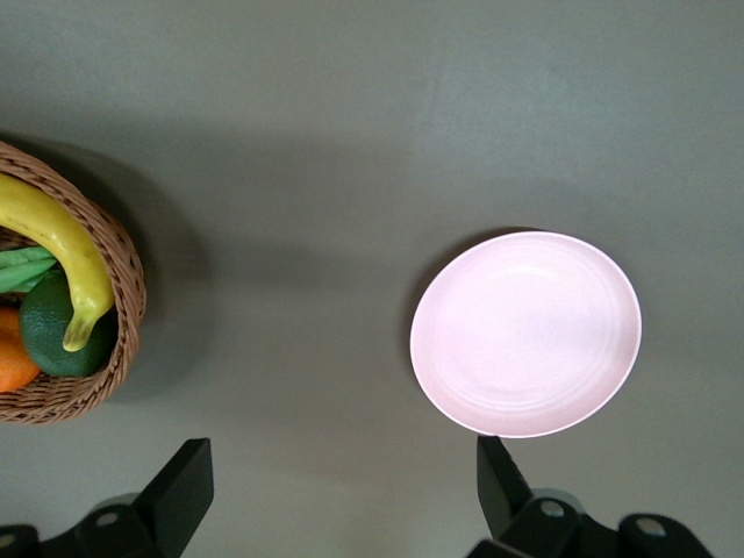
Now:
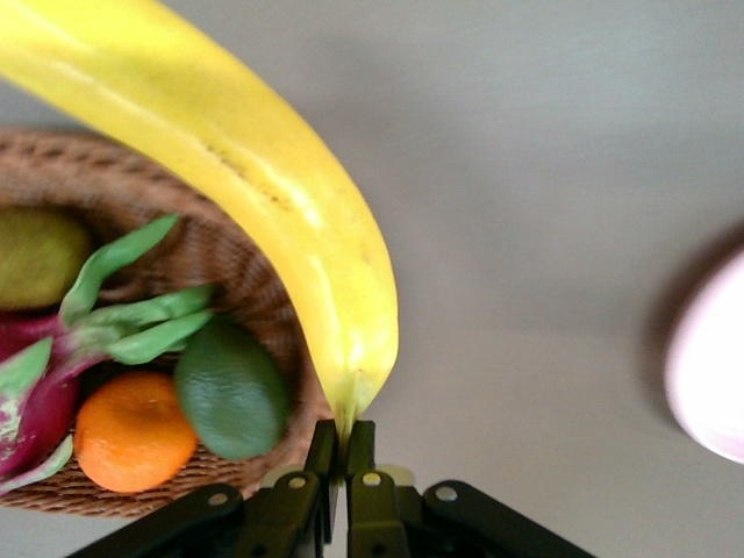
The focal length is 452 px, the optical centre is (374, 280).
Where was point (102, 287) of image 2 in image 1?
out of view
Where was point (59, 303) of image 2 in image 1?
out of view
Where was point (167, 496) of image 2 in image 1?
[15, 405]
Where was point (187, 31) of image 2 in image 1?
out of view
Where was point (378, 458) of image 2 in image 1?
[198, 408]
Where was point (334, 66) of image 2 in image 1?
[153, 107]
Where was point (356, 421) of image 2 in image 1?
on the gripper
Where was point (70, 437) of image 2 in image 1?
out of view
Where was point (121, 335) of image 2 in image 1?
out of view
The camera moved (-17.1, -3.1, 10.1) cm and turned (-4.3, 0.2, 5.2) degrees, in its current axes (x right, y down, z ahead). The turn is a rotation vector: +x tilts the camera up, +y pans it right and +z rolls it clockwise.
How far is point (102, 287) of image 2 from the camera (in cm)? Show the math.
Same point in image 1: out of view, so can't triangulate
Estimated depth ≈ 28.3 cm
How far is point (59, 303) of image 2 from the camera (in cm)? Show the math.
Same point in image 1: out of view, so can't triangulate
Estimated depth ≈ 25.5 cm
